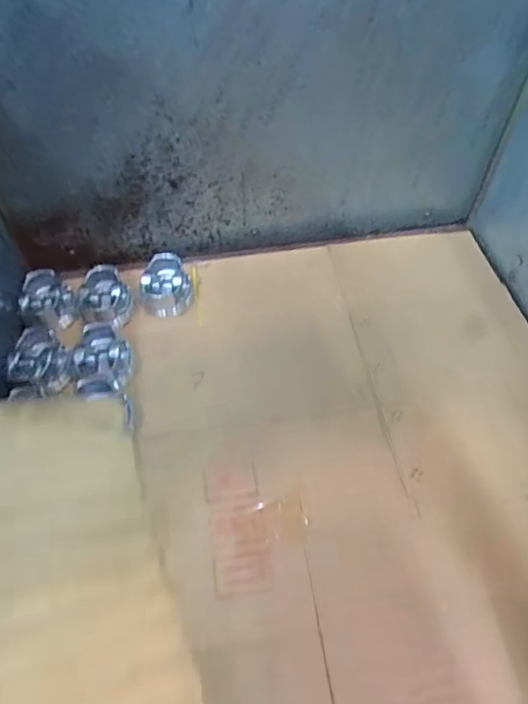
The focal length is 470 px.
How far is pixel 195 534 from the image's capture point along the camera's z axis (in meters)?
0.506

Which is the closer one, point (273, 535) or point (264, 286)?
point (273, 535)

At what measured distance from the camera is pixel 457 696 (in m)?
0.427

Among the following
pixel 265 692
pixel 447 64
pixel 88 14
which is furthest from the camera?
pixel 447 64

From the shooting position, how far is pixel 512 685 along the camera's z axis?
42.8 cm

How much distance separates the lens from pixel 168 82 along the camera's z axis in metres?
0.553

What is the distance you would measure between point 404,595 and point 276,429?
0.224 metres

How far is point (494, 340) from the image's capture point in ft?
2.119

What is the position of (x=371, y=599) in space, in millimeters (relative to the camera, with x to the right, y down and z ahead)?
(109, 251, 479)

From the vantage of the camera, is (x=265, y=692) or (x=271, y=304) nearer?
(x=265, y=692)

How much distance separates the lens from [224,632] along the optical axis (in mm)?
458

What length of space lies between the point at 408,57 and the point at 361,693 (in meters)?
0.710

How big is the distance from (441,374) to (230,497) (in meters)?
0.311

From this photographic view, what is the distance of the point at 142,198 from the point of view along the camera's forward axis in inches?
26.44

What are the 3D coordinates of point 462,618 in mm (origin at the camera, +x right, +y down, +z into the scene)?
(195, 262, 464)

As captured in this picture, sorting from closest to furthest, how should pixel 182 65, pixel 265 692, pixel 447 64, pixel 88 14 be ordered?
pixel 265 692
pixel 88 14
pixel 182 65
pixel 447 64

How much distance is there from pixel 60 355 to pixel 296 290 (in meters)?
0.342

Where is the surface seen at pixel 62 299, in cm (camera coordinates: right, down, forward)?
(-28.0, -7.4, 65.7)

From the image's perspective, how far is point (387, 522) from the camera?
519mm

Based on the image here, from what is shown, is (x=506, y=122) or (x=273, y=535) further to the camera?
(x=506, y=122)

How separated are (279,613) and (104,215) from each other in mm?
563

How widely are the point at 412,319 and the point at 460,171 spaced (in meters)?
0.255

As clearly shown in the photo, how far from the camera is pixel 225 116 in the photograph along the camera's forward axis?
1.969 feet
